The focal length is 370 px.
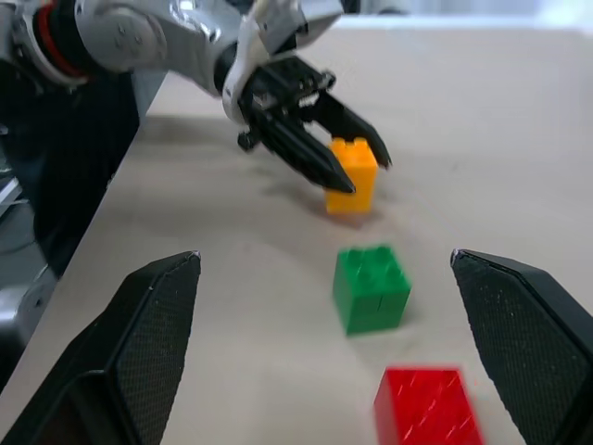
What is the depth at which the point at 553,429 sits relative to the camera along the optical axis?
63mm

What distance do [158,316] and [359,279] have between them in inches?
3.94

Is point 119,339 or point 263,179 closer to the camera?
point 119,339

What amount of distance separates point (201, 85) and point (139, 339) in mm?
219

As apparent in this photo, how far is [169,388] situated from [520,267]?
0.259ft

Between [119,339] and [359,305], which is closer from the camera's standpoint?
[119,339]

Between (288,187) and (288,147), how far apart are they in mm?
47

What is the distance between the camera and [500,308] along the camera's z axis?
0.257ft

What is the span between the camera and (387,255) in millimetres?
164

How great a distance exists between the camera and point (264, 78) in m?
0.215

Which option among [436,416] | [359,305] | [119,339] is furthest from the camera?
[359,305]

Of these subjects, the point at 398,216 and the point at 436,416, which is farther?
the point at 398,216

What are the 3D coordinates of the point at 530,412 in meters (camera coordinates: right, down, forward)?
(0.046, 0.037, 0.070)

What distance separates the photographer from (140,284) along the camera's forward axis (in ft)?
0.236

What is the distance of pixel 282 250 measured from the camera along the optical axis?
0.693 ft

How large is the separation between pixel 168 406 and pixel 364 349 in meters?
0.111

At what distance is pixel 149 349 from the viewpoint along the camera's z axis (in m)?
0.068

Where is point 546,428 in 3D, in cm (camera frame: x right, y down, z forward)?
(4.6, 3.7, 6.5)

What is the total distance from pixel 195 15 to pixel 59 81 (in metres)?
0.128

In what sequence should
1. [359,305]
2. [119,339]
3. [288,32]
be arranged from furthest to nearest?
[288,32] → [359,305] → [119,339]

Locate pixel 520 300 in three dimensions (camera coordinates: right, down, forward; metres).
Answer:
(0.045, 0.016, 0.072)

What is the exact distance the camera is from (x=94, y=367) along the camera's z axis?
5.6 cm

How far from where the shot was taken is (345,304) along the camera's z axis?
0.543 ft
